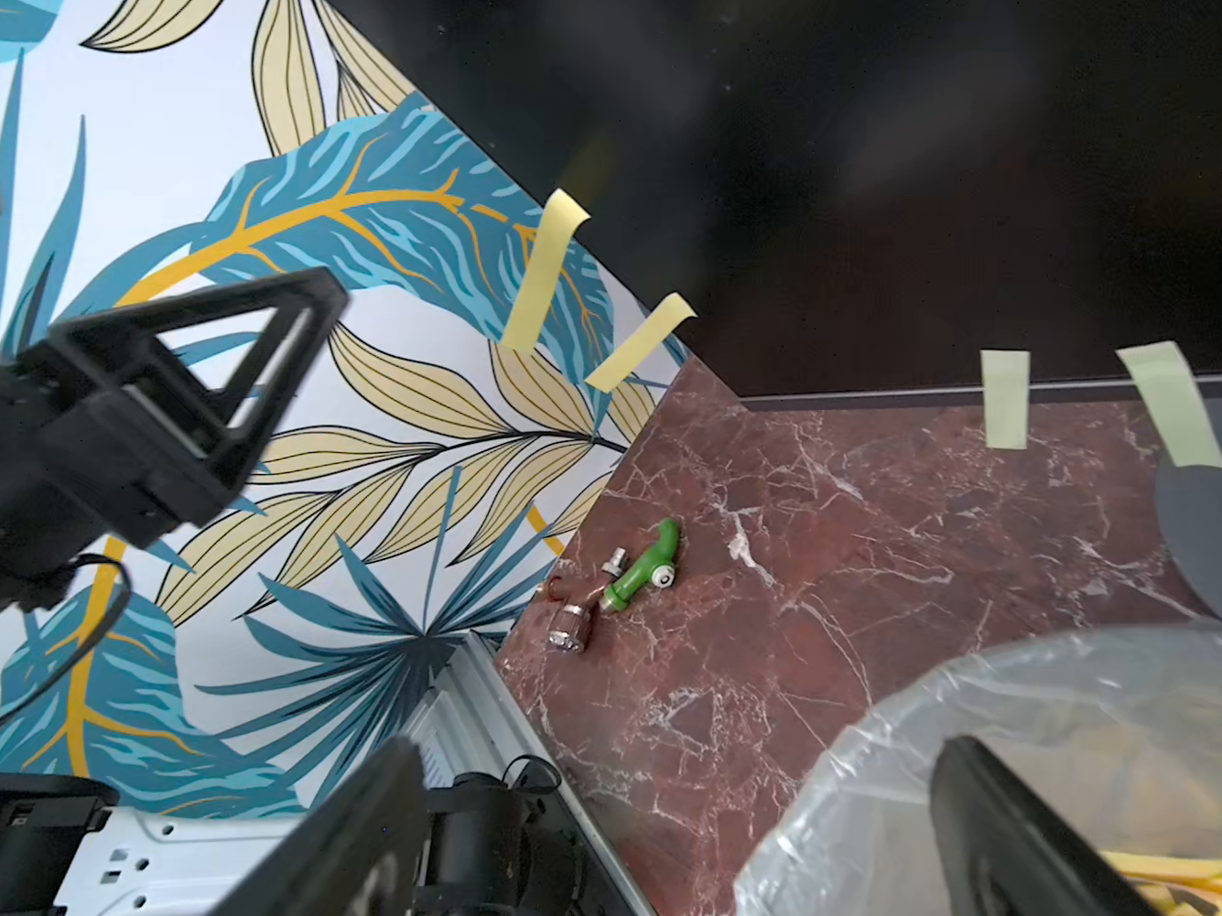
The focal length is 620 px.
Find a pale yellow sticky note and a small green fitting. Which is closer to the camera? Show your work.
Pale yellow sticky note: pixel (1157, 365), depth ≈ 25.7 cm
Small green fitting: pixel (650, 571), depth ≈ 61.0 cm
Comparison: 25.7 < 61.0
Closer: pale yellow sticky note
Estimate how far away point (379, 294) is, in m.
0.61
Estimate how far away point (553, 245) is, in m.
0.30
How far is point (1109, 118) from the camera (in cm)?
17.7
